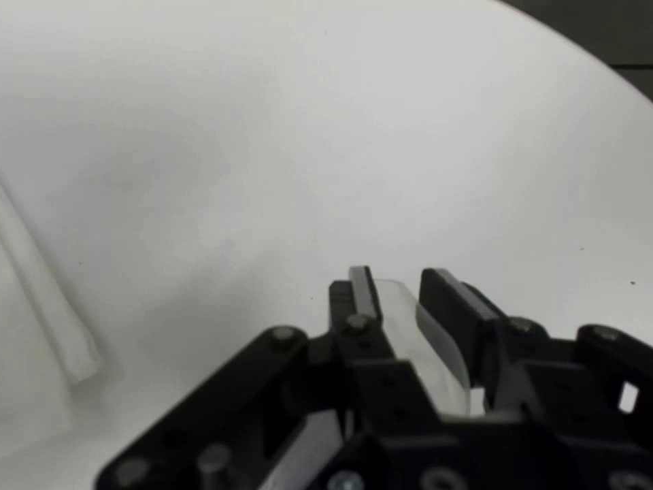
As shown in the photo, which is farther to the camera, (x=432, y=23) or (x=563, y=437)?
(x=432, y=23)

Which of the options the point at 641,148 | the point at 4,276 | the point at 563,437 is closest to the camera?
the point at 563,437

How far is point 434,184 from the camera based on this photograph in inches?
11.61

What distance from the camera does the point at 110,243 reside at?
271 mm

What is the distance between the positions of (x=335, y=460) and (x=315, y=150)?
0.706 feet

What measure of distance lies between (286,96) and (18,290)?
178 millimetres

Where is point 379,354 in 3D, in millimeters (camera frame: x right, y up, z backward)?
(12, -25, -114)

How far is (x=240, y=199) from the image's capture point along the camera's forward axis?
279 mm

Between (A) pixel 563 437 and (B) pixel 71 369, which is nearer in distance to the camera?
(A) pixel 563 437

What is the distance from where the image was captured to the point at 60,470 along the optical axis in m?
0.275

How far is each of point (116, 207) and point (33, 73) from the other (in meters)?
0.081

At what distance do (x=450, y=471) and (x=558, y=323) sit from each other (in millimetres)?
269

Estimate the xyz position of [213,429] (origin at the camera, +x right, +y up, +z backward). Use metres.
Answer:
(-0.020, -0.033, -0.089)

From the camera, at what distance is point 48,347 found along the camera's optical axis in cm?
26.1

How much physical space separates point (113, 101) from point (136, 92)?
1.3cm

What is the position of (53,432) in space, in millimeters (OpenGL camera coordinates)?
(-149, -103, -267)

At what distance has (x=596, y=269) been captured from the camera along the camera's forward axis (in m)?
0.313

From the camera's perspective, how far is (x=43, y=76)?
0.259 metres

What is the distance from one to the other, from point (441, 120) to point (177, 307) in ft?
0.606

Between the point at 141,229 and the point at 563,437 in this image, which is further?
the point at 141,229

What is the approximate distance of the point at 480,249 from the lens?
0.991 ft

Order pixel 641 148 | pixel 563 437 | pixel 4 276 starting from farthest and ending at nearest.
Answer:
pixel 641 148, pixel 4 276, pixel 563 437

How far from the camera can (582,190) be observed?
0.307 metres
